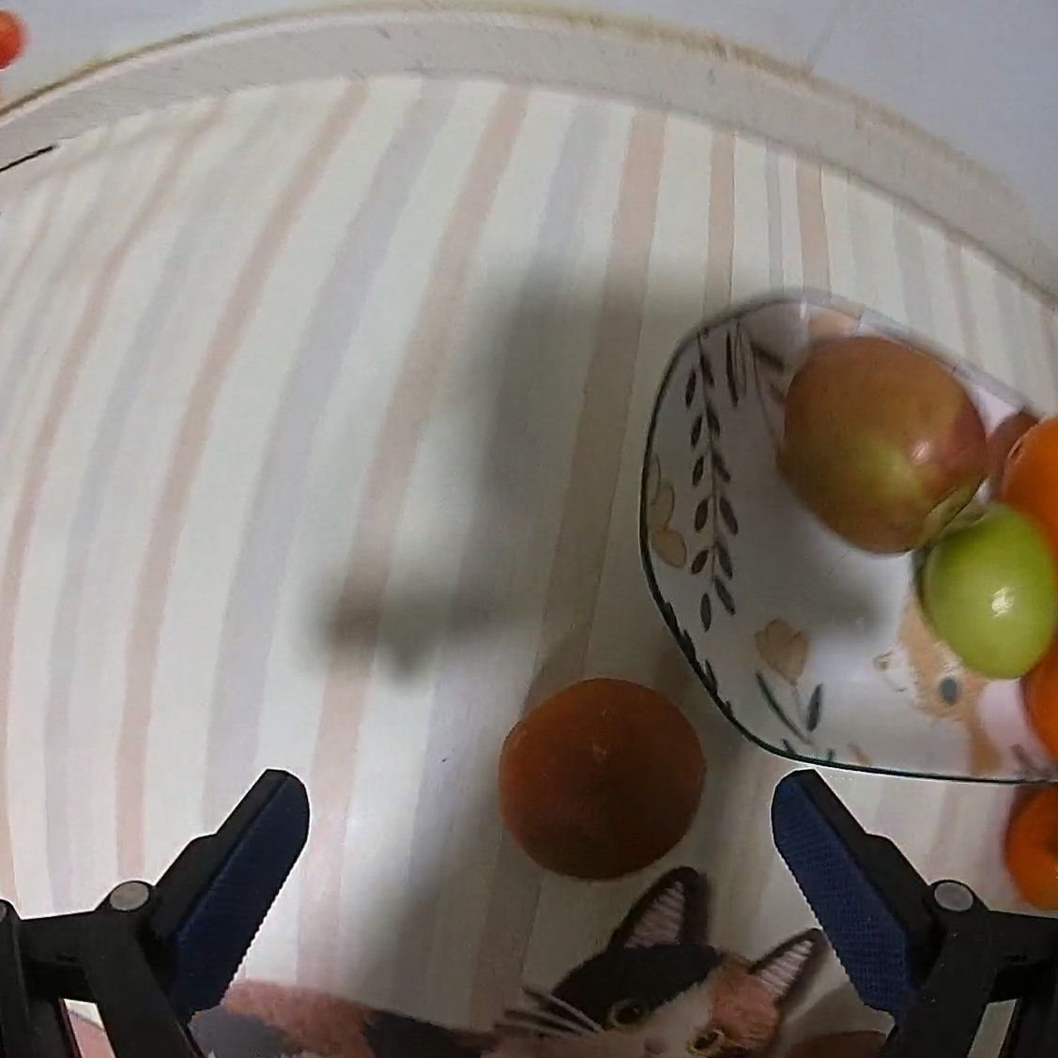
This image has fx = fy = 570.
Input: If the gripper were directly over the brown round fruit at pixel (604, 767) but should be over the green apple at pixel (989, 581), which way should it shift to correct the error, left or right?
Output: right
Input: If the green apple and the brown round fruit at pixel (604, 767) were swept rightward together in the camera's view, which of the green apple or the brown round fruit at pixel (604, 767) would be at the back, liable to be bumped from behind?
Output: the brown round fruit
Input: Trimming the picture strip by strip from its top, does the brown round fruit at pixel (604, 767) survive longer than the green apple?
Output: yes
